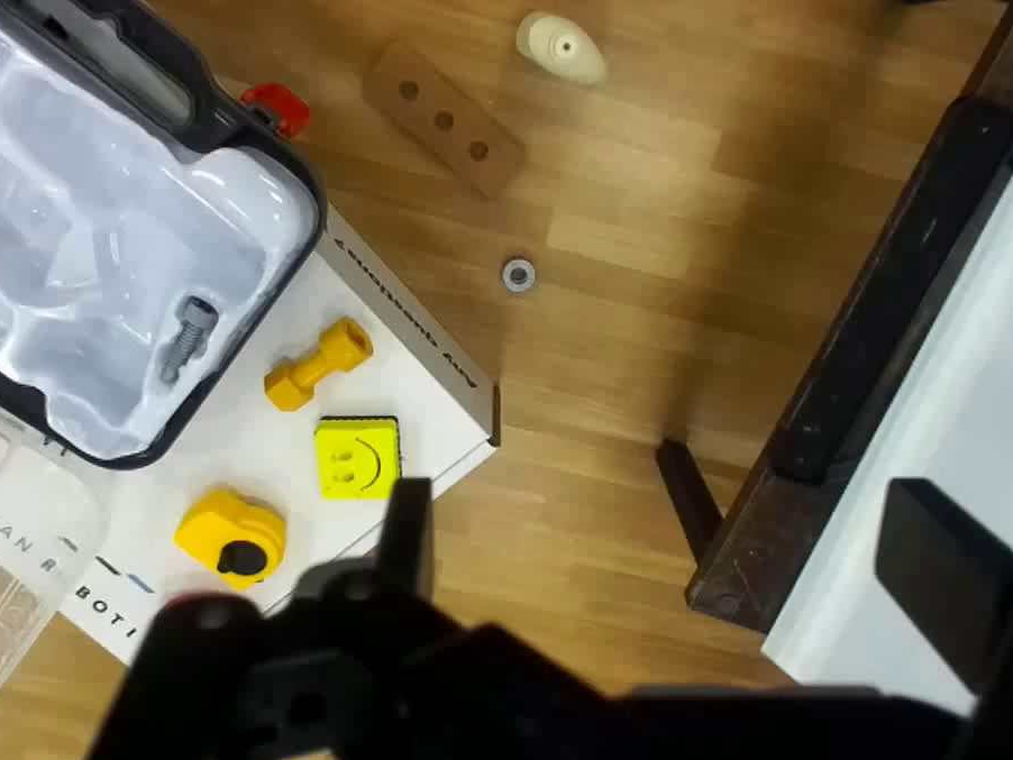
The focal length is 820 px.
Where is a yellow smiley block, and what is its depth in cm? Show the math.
Position in the image: (357, 458)
Endpoints: (317, 459), (400, 457)
Size in the image = √((400 − 317)² + (459 − 457)²) = 83 px
Real size ≈ 5.3 cm
Depth = focal length × real size ÷ size in the image = 820 × 5.3 ÷ 83 = 52.4 cm
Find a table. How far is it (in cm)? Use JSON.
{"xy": [640, 158], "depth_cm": 57.9}
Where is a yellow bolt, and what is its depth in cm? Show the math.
Position in the image: (319, 364)
Endpoints: (270, 401), (364, 331)
Size in the image = √((364 − 270)² + (401 − 331)²) = 117 px
Real size ≈ 7.2 cm
Depth = focal length × real size ÷ size in the image = 820 × 7.2 ÷ 117 = 50.5 cm
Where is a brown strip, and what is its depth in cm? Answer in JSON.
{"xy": [445, 116], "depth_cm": 56.7}
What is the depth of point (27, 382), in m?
0.498
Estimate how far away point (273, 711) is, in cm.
11.1
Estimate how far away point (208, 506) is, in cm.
52.9
